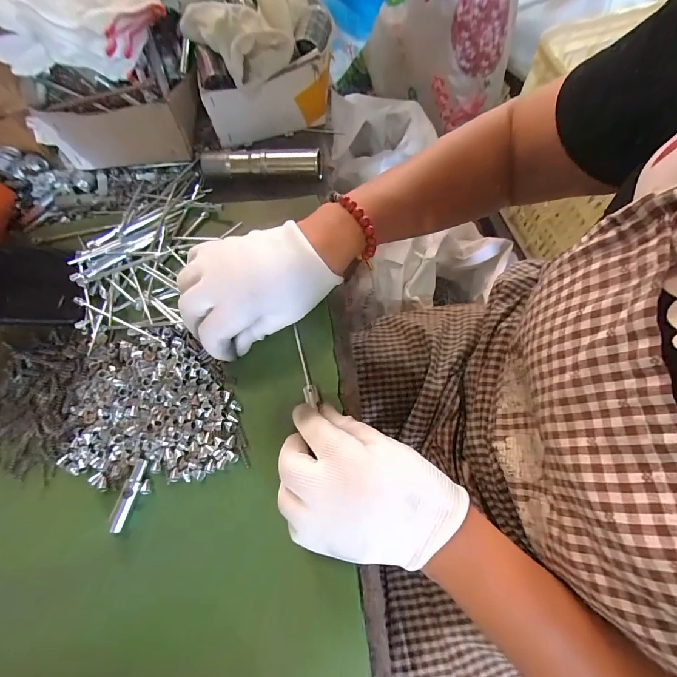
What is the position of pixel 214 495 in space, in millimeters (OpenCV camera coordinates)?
(-95, 120, 266)

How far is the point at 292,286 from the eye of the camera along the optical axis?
0.856ft

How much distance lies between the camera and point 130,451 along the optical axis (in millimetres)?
273

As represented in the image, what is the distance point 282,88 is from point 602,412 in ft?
1.239

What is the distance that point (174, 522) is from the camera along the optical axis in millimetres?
261

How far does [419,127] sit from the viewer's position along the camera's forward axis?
70.7 centimetres

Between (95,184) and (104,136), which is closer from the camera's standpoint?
(104,136)

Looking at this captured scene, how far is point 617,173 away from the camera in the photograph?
253 mm

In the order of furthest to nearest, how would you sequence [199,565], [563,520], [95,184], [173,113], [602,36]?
[602,36], [95,184], [173,113], [199,565], [563,520]

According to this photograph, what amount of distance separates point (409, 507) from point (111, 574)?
220 mm

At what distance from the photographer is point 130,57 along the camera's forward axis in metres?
0.315

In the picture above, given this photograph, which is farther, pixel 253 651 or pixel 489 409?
pixel 489 409

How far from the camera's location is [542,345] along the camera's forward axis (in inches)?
8.26

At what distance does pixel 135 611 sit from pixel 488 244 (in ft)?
2.352

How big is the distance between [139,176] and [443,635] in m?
0.545

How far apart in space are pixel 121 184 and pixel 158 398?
0.795ft

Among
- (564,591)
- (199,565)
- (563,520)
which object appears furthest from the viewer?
(199,565)

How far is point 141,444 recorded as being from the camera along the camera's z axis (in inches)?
10.78

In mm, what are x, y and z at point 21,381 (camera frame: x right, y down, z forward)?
(-267, 36, 293)

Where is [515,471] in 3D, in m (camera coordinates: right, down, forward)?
(0.134, 0.101, 0.264)

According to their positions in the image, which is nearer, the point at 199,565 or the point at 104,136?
the point at 199,565

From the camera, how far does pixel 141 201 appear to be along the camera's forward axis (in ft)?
1.174

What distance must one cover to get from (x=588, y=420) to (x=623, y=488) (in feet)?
0.106
